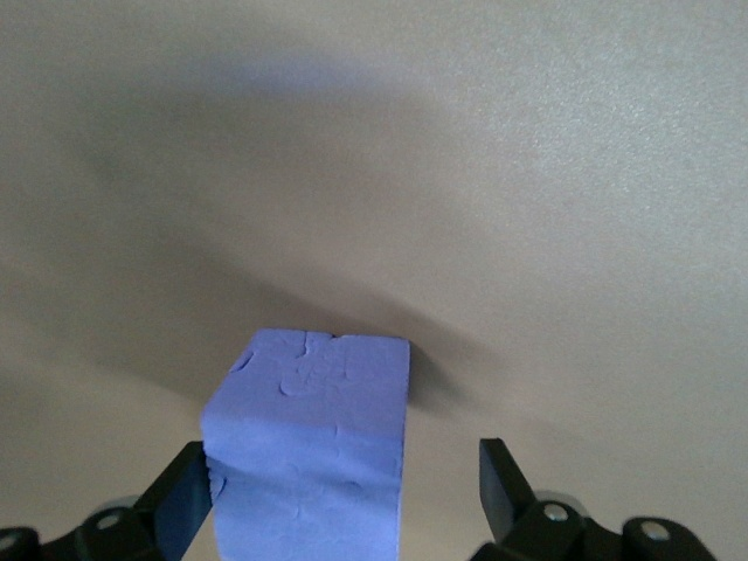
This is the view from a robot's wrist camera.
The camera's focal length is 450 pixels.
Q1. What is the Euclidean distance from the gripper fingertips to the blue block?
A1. 1.8 in.

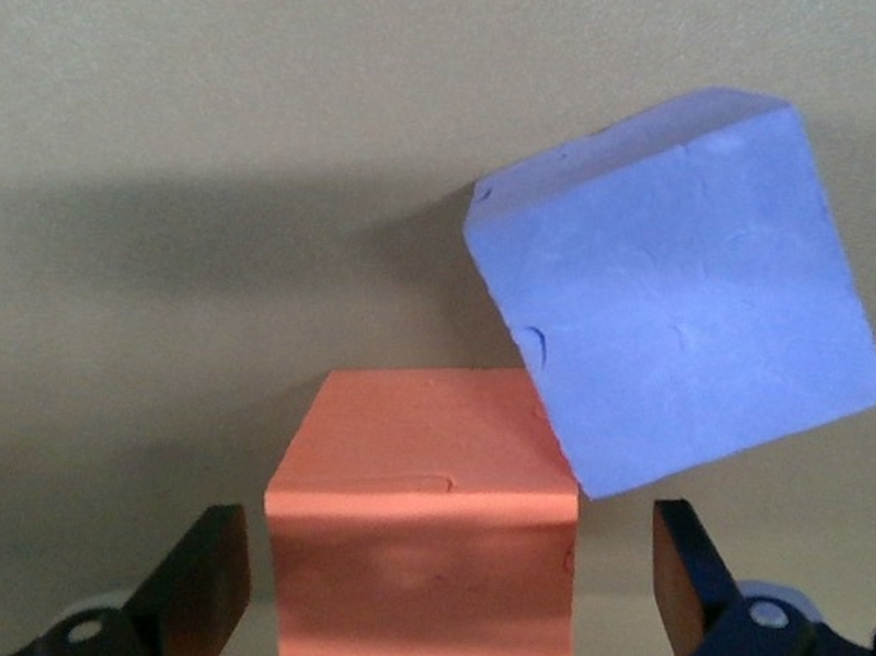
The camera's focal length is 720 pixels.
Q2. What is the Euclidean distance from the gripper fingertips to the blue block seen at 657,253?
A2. 3.2 in.

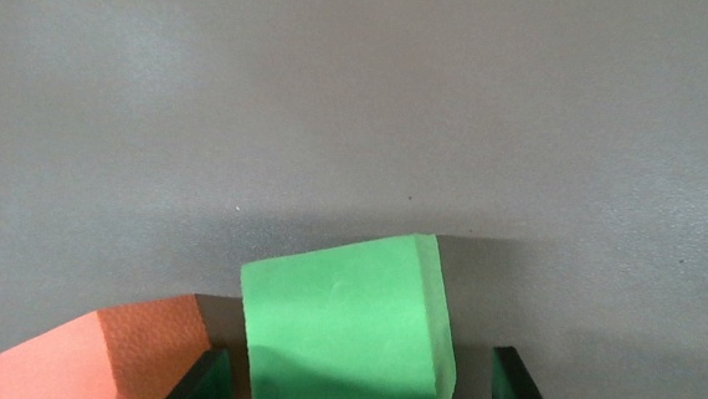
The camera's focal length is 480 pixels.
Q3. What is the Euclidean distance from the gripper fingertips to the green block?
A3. 0.9 in.

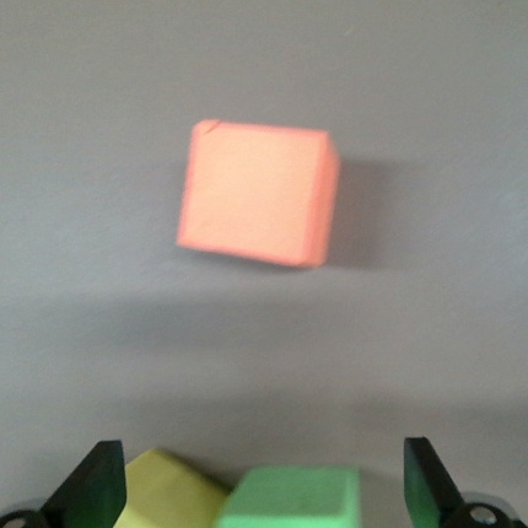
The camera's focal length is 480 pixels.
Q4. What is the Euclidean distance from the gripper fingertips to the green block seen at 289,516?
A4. 2.8 in.

